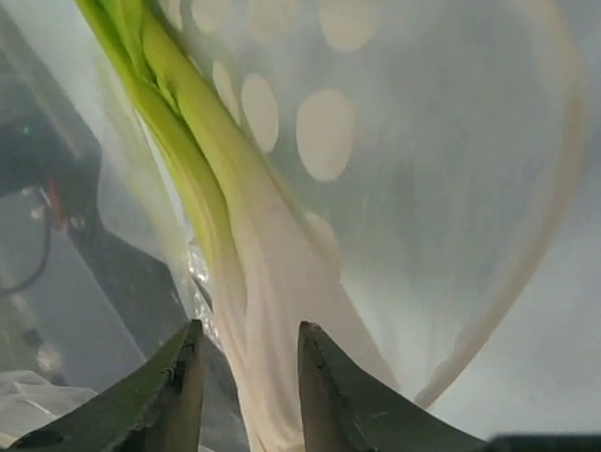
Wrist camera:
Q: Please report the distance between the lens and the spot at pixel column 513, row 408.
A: Around 21.4 cm.
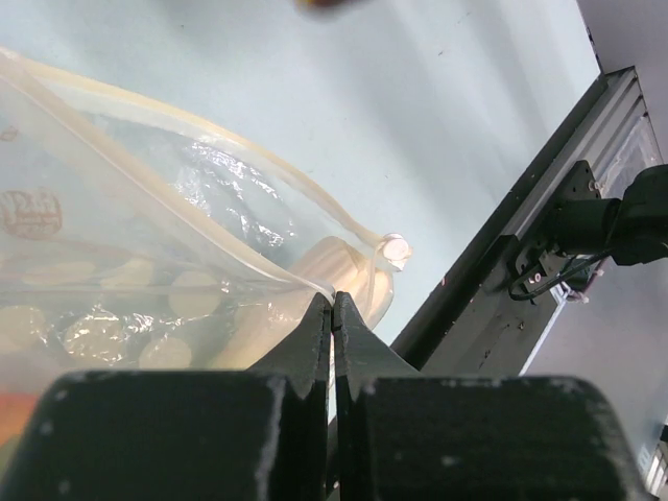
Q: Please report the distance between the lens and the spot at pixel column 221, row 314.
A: Around 27.4 cm.
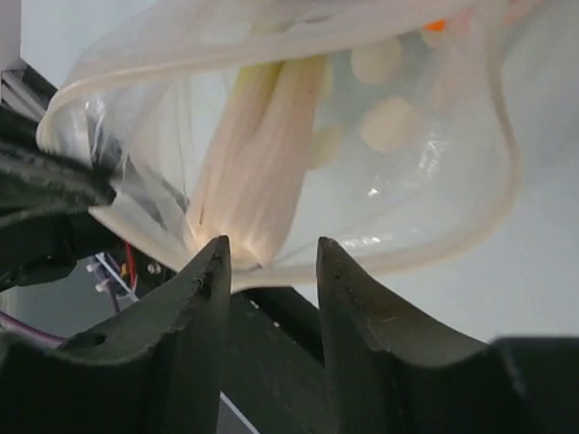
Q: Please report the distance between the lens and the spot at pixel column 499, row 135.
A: Around 26.4 cm.
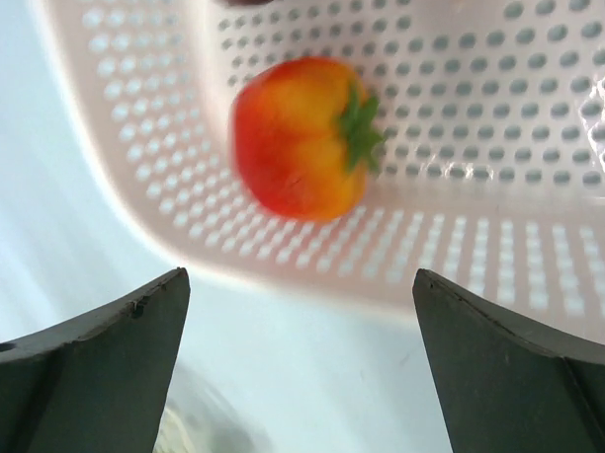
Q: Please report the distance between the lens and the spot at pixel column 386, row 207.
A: Around 22.3 cm.
